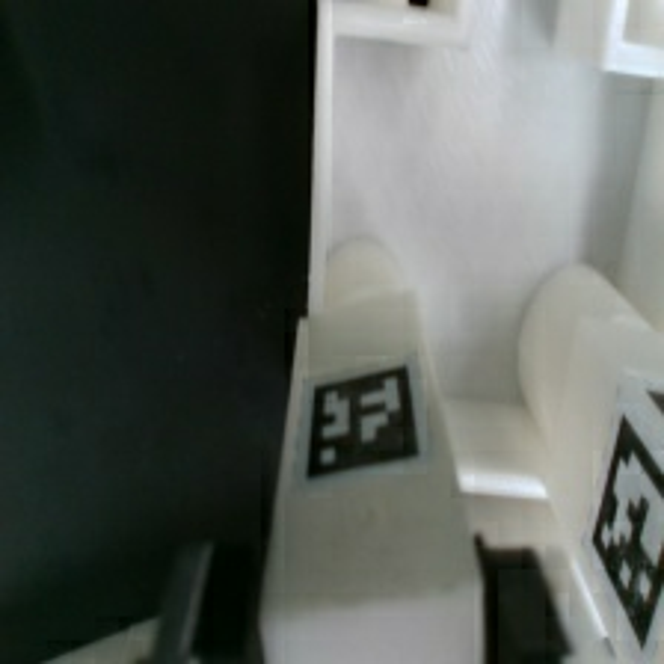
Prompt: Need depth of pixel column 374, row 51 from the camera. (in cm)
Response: Approximately 13.5 cm

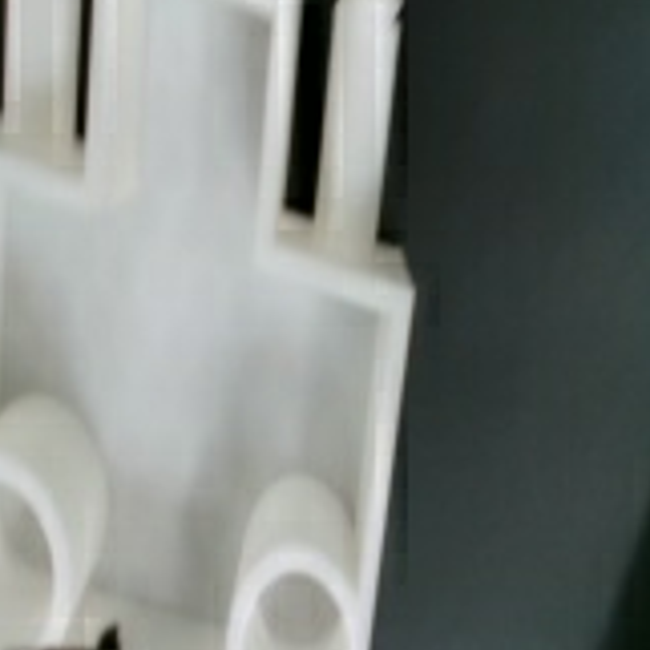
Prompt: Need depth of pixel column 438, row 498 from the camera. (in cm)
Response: Approximately 17.5 cm

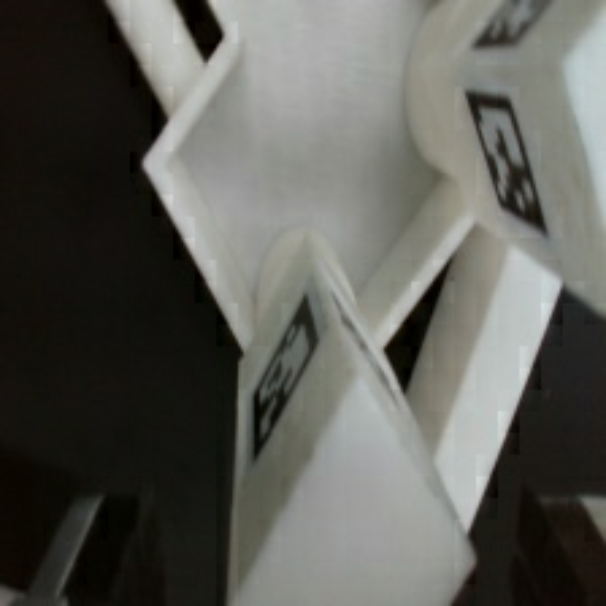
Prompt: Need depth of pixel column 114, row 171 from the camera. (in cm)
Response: Approximately 14.8 cm

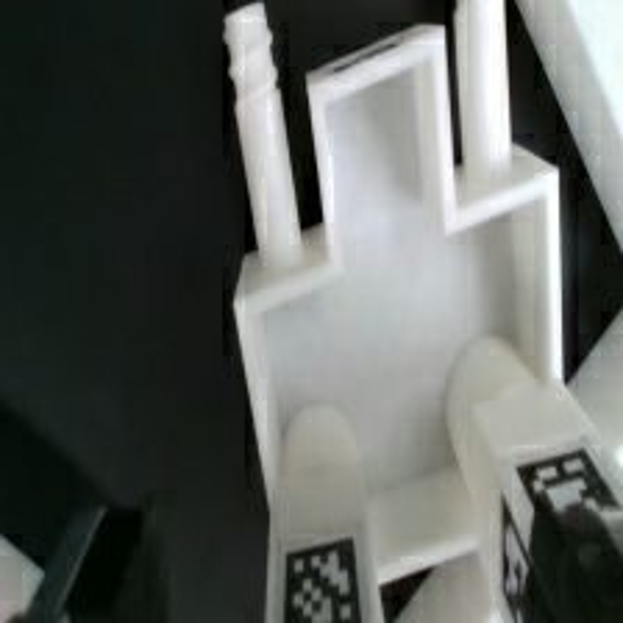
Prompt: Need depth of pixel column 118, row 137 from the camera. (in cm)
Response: Approximately 15.5 cm

